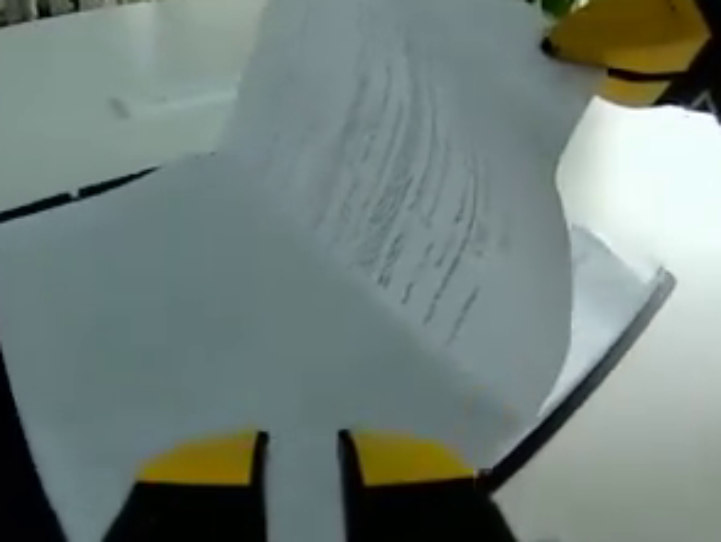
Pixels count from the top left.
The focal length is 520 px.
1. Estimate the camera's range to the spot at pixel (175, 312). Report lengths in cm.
25.5 cm
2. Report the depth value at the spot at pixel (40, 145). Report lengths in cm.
38.5 cm
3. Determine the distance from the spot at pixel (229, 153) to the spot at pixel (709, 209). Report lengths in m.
0.448 m
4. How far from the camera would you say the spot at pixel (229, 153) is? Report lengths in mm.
383 mm
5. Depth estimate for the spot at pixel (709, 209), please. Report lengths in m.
0.418 m
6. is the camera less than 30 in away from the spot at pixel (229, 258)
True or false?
True
